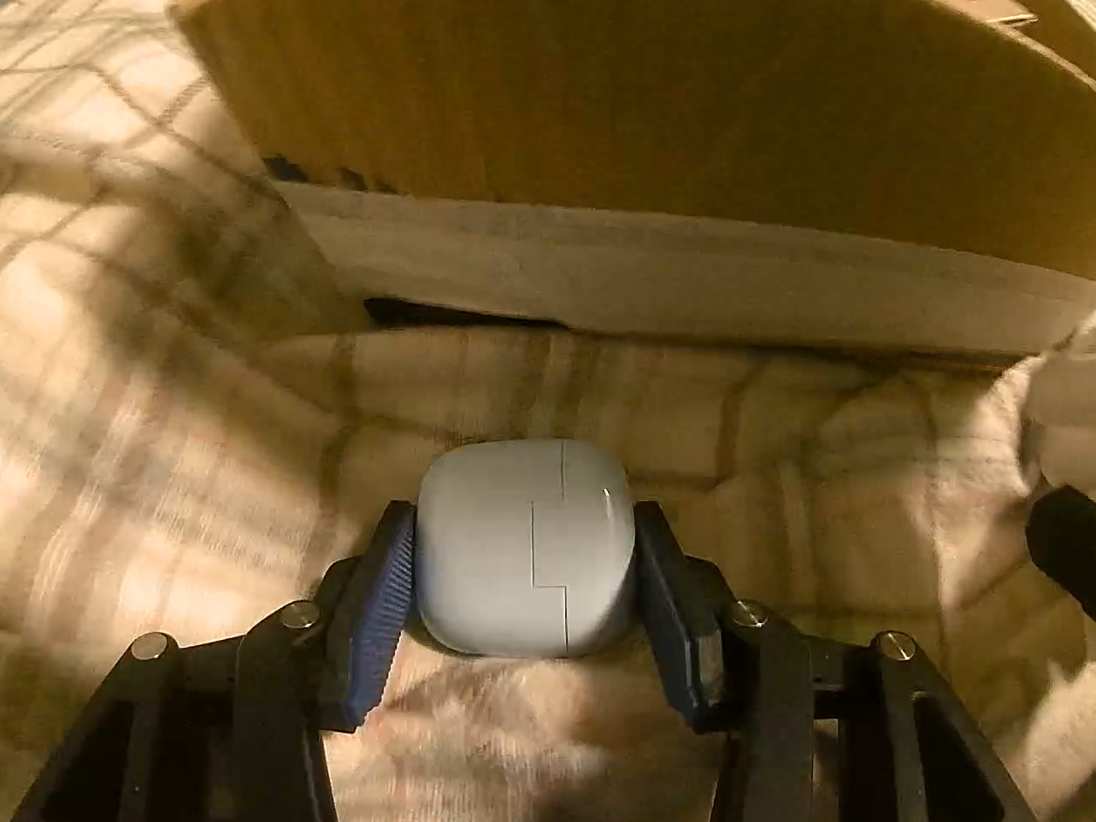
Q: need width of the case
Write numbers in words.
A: two inches
